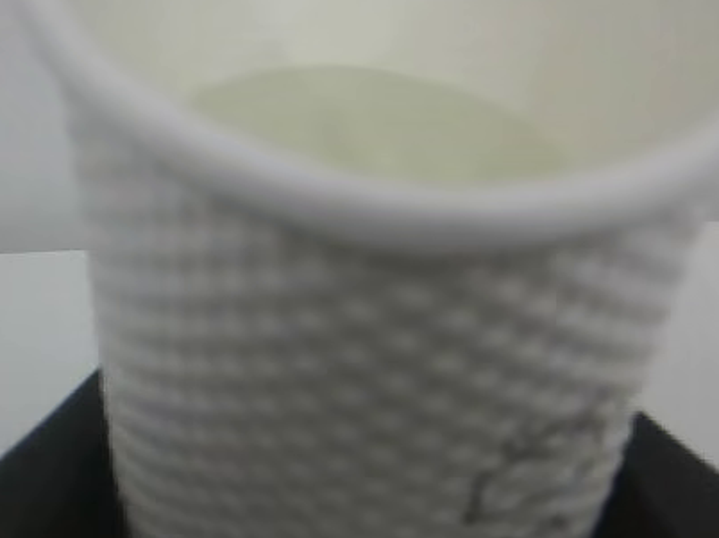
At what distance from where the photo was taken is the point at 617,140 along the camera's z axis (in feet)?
0.372

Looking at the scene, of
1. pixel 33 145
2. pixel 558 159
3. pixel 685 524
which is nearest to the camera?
pixel 685 524

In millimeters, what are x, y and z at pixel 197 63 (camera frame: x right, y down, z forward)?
(-23, -29, 123)

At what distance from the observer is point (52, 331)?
274 mm

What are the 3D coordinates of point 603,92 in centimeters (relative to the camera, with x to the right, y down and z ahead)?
(3.2, -2.3, 11.5)

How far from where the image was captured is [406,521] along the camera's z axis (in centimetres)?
7.4

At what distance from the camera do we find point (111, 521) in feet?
0.327

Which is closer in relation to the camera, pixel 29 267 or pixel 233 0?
pixel 233 0

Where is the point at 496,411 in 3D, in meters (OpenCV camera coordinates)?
(0.010, 0.011, 0.069)

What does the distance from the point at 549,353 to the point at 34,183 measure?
275 mm

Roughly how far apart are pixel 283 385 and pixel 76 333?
0.734 feet

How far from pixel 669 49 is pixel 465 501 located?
0.062m

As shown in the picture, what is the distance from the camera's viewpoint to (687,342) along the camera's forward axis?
0.280 m

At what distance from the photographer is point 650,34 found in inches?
4.25

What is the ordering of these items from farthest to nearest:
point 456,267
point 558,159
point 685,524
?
point 558,159, point 685,524, point 456,267

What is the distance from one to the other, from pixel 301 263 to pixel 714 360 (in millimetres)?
243

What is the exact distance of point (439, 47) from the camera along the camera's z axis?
0.130 meters

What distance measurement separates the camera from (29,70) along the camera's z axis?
276 mm

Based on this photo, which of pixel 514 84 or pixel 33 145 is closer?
pixel 514 84

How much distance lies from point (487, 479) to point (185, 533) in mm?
28

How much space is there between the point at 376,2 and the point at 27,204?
0.222 m

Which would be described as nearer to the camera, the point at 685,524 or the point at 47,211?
the point at 685,524

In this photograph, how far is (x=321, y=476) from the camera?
0.071m
